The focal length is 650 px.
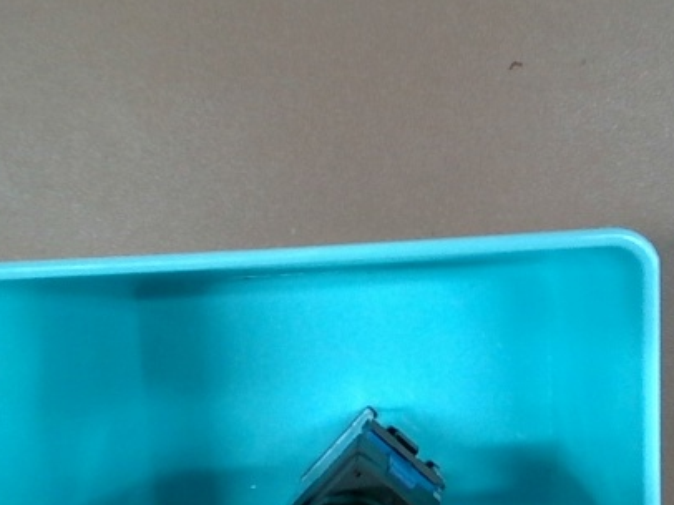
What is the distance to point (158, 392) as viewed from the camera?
7.85 inches

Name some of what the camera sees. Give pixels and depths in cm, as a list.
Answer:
- cyan bin [48,389]: 15.6 cm

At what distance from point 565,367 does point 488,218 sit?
1.89 inches

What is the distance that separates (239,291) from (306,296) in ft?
0.066

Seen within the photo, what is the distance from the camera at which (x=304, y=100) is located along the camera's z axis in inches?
7.57

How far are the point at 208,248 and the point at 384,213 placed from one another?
0.054 meters

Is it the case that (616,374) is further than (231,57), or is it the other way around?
(231,57)

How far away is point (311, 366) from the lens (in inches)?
7.66

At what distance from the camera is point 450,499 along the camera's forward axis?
19.0 cm

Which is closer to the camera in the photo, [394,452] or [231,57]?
[394,452]

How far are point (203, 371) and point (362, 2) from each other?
4.67 inches

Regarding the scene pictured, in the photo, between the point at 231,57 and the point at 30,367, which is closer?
the point at 30,367

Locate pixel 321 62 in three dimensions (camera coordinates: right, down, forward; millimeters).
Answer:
(-4, -55, 191)

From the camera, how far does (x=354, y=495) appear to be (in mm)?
148

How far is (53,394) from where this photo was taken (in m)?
0.157

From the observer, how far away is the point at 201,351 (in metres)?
0.198

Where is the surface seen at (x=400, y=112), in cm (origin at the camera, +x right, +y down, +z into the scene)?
(1.9, -4.0, 18.8)

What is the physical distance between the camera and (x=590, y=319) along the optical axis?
0.498 feet
